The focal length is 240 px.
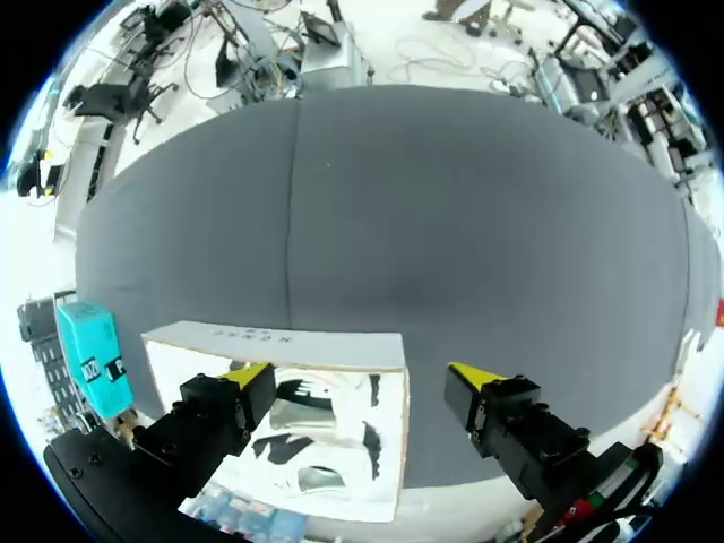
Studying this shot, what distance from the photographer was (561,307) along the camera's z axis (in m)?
0.263

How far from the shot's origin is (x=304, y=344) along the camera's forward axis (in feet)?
0.849

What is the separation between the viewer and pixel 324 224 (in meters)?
0.295

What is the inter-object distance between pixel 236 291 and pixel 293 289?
9.4 cm

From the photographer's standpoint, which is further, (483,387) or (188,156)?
(188,156)

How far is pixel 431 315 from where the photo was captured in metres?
0.287

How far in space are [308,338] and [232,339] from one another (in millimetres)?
99

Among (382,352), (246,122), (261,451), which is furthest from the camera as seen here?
(246,122)

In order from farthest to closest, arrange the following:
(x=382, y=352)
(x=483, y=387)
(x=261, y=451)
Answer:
(x=261, y=451) → (x=382, y=352) → (x=483, y=387)

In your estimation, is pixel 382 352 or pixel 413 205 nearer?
pixel 382 352

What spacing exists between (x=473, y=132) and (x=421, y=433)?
1.459ft

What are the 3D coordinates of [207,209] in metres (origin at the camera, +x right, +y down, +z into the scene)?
(-0.250, -0.110, 0.316)

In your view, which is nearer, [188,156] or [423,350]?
[423,350]

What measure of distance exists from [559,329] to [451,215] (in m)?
0.243

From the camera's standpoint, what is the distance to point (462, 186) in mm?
273

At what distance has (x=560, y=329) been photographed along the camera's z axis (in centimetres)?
26.4

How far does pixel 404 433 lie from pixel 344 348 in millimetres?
109

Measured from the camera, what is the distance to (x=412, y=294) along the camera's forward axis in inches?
11.34

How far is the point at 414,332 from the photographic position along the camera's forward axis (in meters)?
0.290

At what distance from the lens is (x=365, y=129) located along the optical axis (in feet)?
0.926

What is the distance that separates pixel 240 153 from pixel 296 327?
283 millimetres

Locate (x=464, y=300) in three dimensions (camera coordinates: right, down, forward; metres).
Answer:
(0.128, 0.028, 0.281)

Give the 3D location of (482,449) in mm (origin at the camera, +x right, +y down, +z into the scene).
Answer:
(43, 62, 61)
